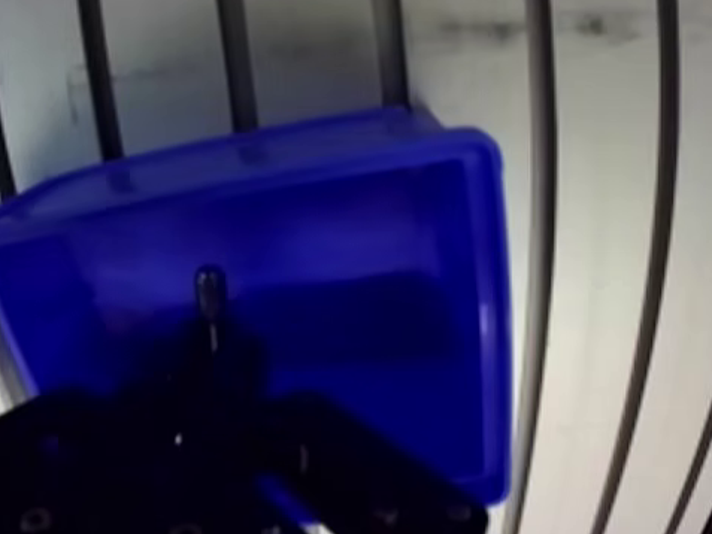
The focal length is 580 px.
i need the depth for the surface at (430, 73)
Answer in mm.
177 millimeters
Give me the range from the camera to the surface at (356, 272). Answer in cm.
20 centimeters
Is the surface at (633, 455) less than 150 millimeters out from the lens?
No
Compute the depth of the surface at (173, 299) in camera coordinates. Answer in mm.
205 millimeters
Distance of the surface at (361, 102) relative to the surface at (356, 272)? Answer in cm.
6 centimeters
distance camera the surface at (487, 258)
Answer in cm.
12 centimeters
